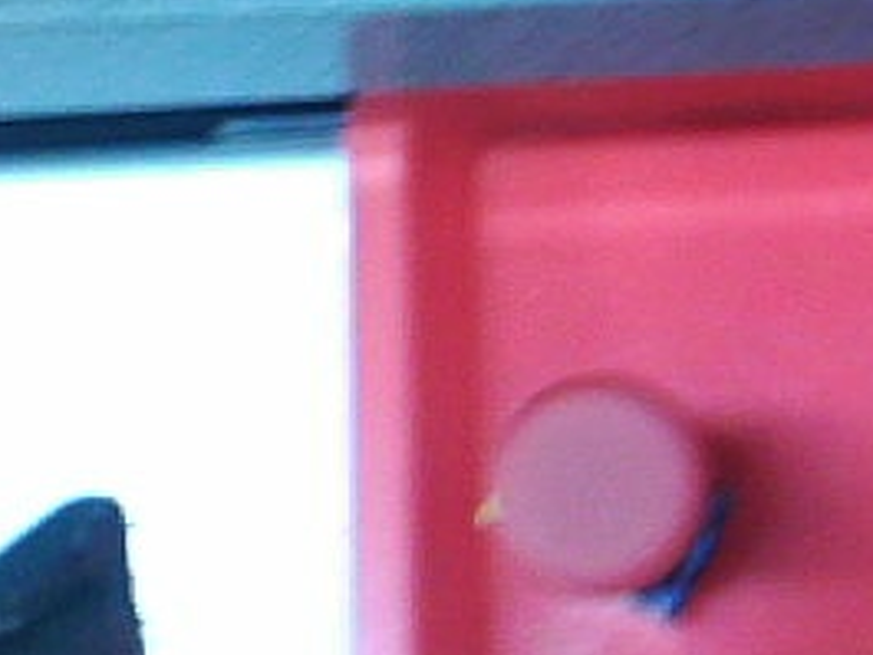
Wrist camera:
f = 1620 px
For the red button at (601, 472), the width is 3.6cm.
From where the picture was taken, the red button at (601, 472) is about 27.4cm away.
